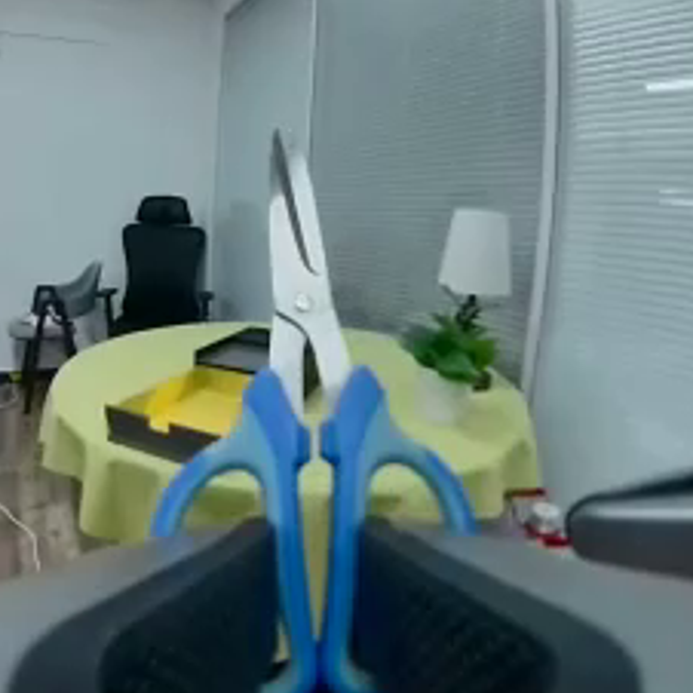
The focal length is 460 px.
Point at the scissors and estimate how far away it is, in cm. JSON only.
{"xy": [268, 446], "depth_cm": 11.3}
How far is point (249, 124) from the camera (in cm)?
246.7
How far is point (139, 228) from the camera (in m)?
2.803
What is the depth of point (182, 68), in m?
2.869
